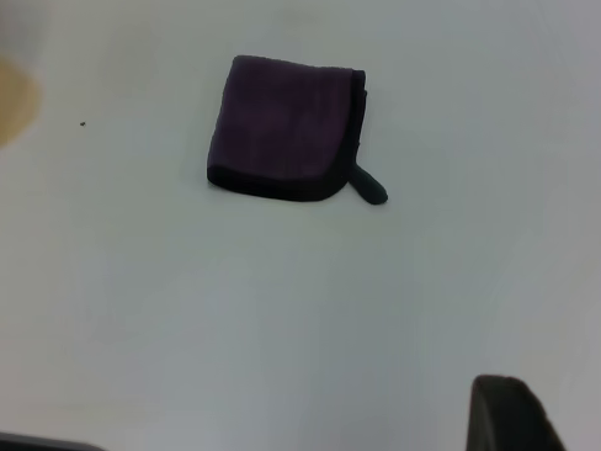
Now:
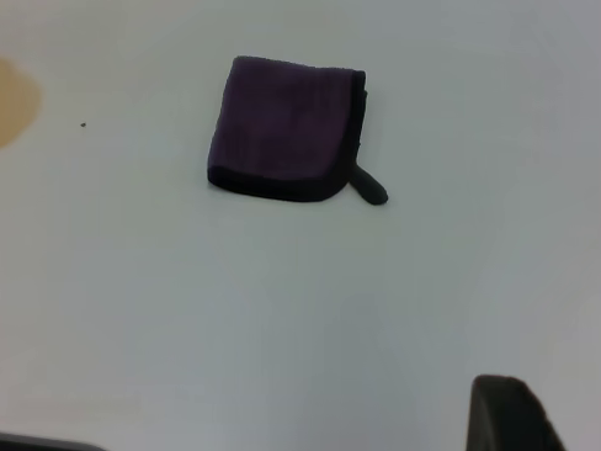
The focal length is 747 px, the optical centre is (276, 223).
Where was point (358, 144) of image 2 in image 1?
[358, 144]
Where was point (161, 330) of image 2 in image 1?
[160, 330]
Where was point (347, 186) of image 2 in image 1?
[347, 186]
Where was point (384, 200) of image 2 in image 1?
[384, 199]
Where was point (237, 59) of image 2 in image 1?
[237, 58]
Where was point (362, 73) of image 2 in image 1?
[362, 72]
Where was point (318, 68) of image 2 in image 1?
[318, 67]
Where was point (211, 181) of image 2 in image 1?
[210, 180]
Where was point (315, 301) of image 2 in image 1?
[315, 300]
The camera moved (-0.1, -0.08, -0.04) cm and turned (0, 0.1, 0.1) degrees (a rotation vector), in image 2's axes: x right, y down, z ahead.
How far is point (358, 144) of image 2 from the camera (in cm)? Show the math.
Match in image 1: (358, 144)
Lens distortion: small
Corrected for the turn = (358, 144) rotated by (0, -0.1, -0.1) degrees = (357, 144)
Disparity in x = 357 - 358 = -1 px, too small to triangulate
Estimated depth ~ 59.3 cm
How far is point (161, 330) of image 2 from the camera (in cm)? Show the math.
Match in image 1: (160, 330)
Lens distortion: small
Corrected for the turn = (160, 330) rotated by (0, -0.1, -0.1) degrees = (159, 330)
Disparity in x = 159 - 161 = -2 px, too small to triangulate
Estimated depth ~ 49.9 cm
